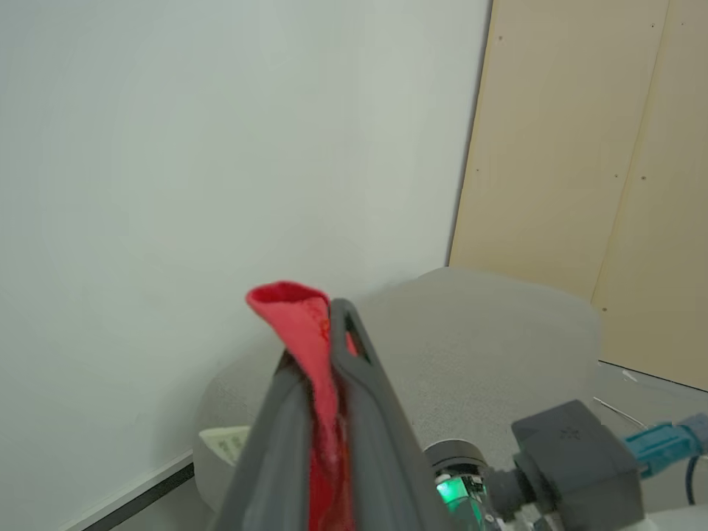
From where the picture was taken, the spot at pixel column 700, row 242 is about 115.2cm away.
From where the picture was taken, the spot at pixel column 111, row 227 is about 52.9cm away.
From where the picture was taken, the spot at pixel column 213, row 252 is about 69.1cm away.
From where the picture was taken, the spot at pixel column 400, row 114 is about 112.5cm away.
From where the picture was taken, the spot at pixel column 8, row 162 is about 41.0cm away.
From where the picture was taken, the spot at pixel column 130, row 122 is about 52.1cm away.
